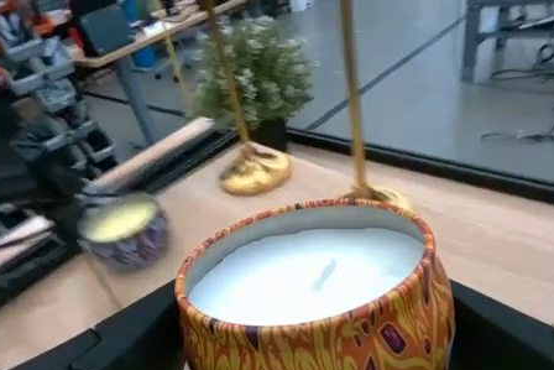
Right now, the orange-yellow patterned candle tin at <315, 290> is 0.7 inches from the gripper tips.
